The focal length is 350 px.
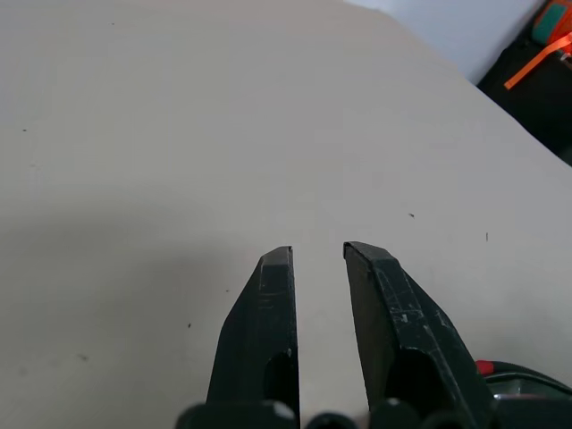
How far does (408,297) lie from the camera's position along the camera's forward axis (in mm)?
70

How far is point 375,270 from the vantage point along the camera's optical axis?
0.253ft

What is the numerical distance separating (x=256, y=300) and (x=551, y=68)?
1239mm

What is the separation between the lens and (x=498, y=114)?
55.9 centimetres

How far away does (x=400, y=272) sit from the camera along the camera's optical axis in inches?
3.02

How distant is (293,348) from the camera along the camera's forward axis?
62 mm

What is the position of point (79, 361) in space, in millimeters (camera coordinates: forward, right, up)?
(129, -77, -55)

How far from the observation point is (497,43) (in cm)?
101.6

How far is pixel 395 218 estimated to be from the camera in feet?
0.868

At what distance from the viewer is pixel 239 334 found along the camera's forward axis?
0.065 m

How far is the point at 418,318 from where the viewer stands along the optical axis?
0.066 meters

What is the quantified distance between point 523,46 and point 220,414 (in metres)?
1.285

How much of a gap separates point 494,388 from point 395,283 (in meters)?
0.159

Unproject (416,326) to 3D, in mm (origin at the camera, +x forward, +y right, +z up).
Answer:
(64, 24, -20)

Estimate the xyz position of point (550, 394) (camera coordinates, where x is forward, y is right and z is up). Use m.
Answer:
(0.186, 0.143, -0.097)

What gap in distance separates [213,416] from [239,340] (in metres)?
0.015

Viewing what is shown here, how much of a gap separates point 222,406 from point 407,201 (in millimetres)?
263
